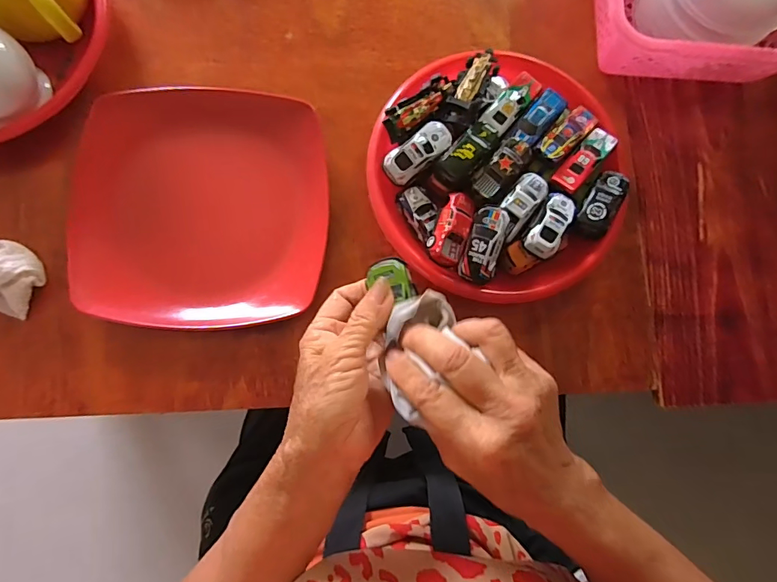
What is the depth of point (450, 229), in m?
0.368
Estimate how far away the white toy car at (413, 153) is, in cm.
38.3
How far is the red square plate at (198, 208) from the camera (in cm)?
38.3
